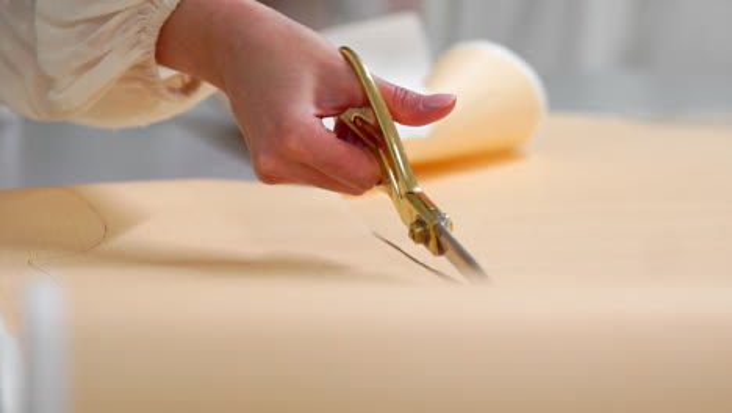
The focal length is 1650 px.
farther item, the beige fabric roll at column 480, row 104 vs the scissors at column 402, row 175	The beige fabric roll.
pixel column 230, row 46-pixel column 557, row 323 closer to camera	Pixel column 557, row 323.
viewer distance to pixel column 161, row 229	108.3 cm.
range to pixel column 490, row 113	141.7 cm.
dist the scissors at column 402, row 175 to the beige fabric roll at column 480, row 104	46.0 cm.
